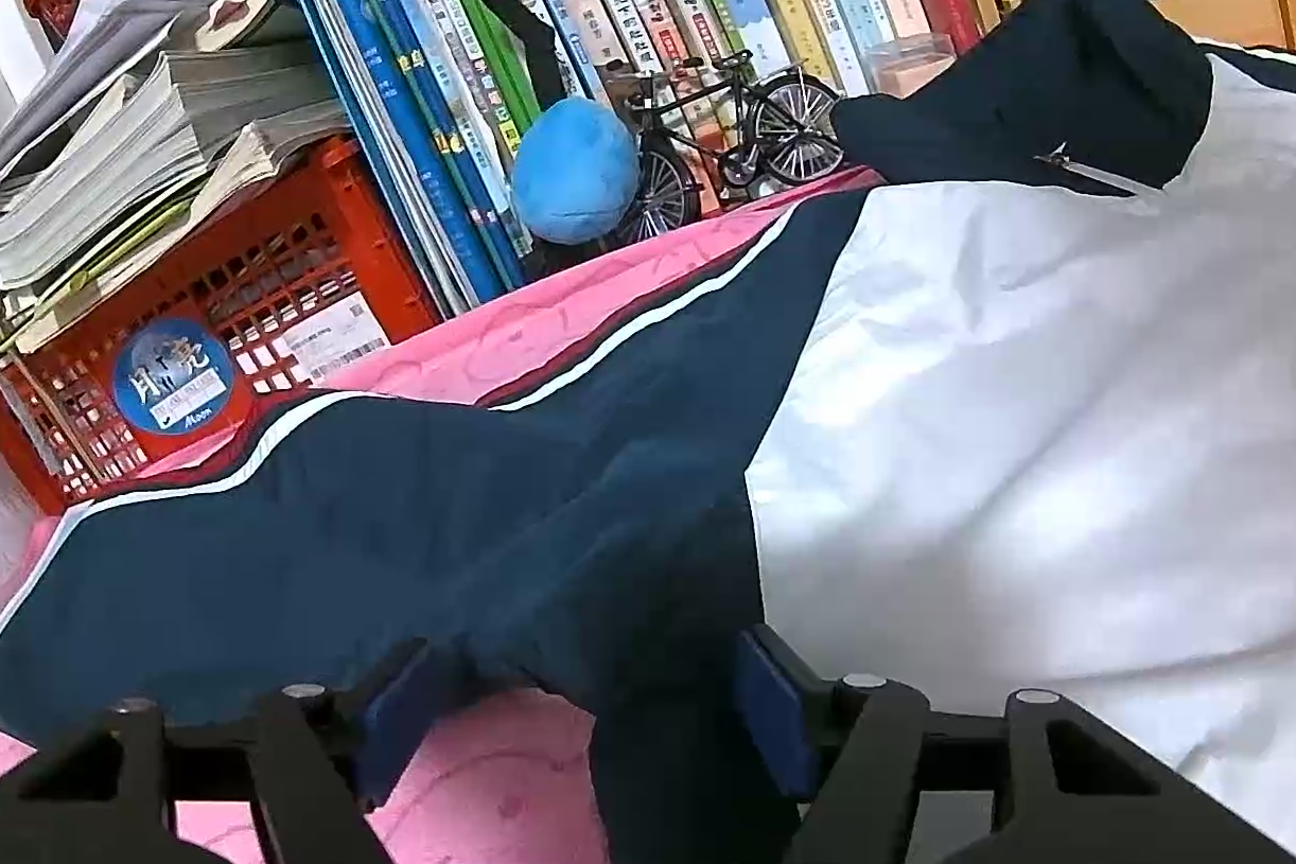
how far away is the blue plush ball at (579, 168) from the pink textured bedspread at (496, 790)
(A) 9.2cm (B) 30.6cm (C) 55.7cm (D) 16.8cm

(B) 30.6cm

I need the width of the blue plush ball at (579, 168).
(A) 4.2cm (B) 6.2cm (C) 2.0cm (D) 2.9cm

(B) 6.2cm

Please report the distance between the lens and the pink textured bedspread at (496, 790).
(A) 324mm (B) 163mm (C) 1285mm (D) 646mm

(B) 163mm

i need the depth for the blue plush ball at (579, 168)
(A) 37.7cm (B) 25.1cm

(A) 37.7cm

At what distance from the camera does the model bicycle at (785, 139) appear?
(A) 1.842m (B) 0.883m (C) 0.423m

(C) 0.423m

